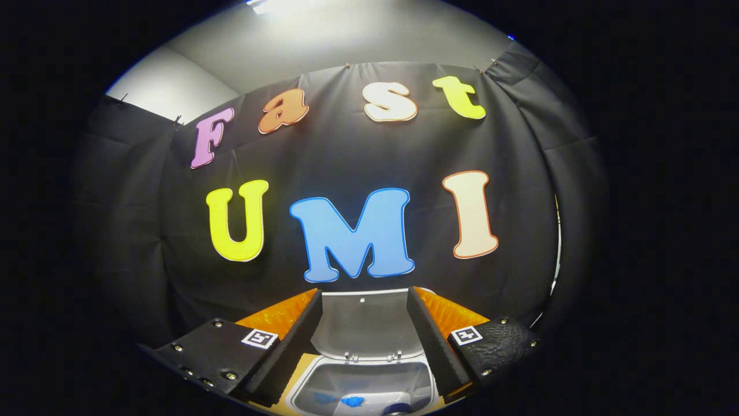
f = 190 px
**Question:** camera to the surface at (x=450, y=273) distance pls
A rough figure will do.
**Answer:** 47cm

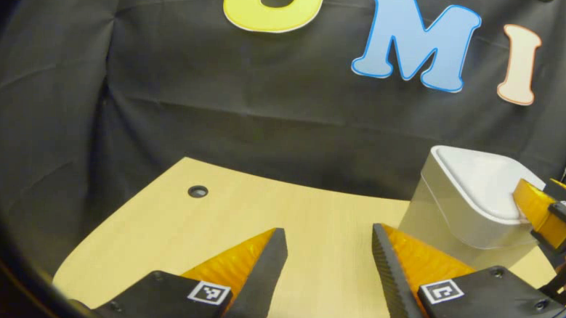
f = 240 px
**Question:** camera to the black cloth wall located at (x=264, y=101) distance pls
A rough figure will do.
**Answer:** 67cm

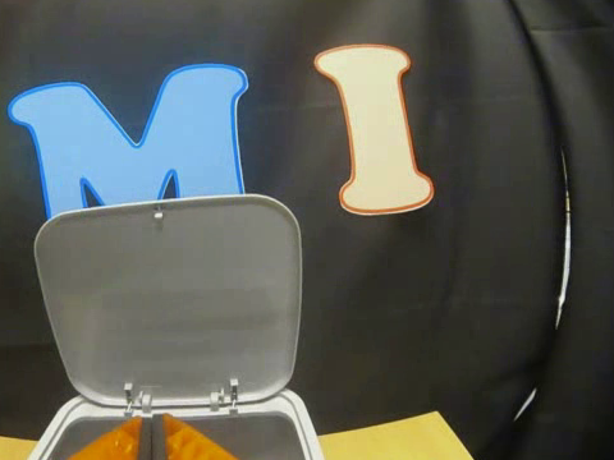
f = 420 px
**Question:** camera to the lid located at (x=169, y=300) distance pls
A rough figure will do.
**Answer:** 28cm

